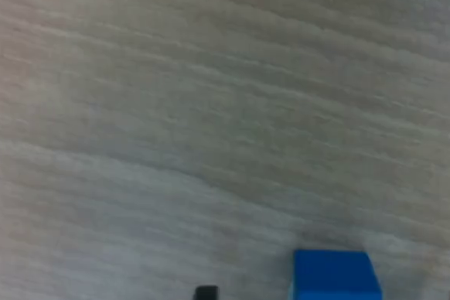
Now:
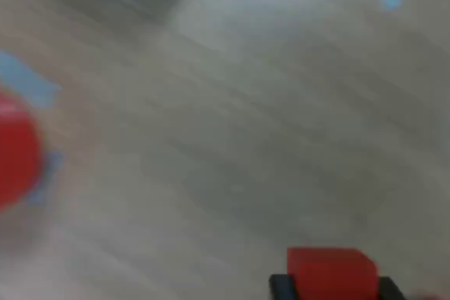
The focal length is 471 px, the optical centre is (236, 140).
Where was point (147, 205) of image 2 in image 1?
[115, 28]
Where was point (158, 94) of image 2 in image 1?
out of view
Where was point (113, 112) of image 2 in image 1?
out of view
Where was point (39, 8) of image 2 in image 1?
out of view
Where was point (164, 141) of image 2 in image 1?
out of view
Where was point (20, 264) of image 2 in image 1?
out of view
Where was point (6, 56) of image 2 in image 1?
out of view
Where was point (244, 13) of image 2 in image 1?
out of view
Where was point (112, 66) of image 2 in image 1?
out of view
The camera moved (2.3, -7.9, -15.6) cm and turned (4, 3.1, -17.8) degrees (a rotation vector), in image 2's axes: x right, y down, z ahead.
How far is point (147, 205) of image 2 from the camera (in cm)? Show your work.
Same point in image 1: (115, 28)
Lens distortion: small
With the camera's turn undone = (115, 28) rotated by (-4, -3.1, 17.8) degrees = (125, 25)
Parallax in y = 25 - 205 = -180 px
Pixels from centre = 25 - 140 = -115 px
Depth = (focal length * move down - pixels from centre * move ahead) / parallax = (471 * (-7.9) - (-115) * (-15.6)) / (-180) = (-3720.9 - 1794) / (-180) = -5514.9 / (-180) = 30.6 cm
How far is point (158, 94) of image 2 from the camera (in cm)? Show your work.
Same point in image 1: out of view, so can't triangulate
Estimated depth ≈ 29.5 cm
